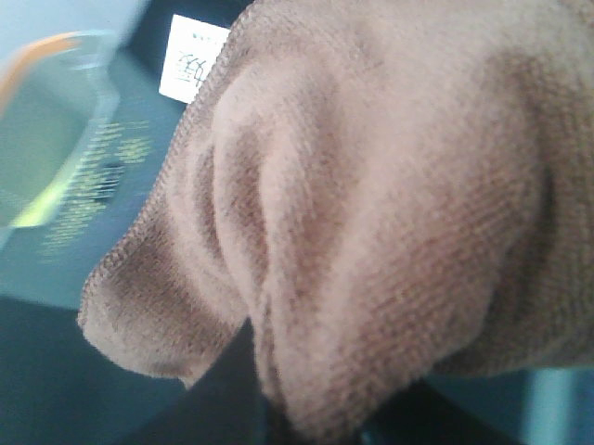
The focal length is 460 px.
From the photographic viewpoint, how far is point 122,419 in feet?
1.842

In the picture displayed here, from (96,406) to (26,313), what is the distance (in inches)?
8.75

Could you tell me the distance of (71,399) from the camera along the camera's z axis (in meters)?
0.610

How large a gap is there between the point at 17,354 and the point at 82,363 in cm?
13.8

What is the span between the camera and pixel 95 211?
0.652 m

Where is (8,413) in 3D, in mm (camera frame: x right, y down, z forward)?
(-400, 288, 648)

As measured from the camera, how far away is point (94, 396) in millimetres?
594

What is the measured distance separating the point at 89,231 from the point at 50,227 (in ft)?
0.173

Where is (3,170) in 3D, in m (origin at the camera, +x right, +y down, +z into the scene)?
(-0.381, -0.047, 0.609)

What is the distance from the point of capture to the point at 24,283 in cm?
63.5

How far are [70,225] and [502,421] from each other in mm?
573

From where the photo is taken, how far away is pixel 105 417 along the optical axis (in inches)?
22.61

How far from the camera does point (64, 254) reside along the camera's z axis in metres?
0.649

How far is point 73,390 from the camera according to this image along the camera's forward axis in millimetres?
612

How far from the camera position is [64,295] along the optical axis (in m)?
0.646

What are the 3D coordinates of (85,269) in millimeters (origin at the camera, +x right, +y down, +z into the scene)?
(-294, 87, 650)
